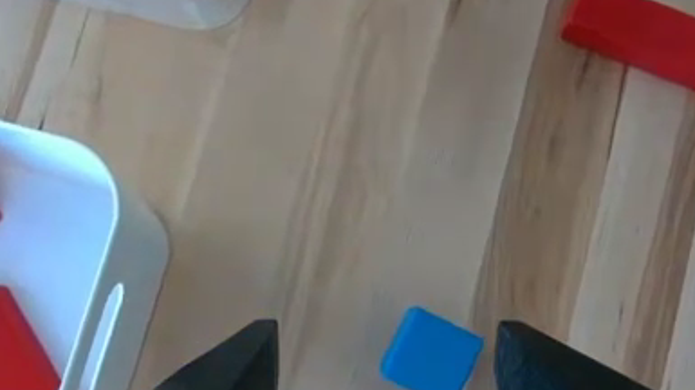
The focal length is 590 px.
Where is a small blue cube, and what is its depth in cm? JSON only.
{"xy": [430, 360], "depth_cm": 22.7}
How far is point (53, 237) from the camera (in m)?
0.262
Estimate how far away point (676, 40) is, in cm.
25.7
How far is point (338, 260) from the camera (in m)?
0.262
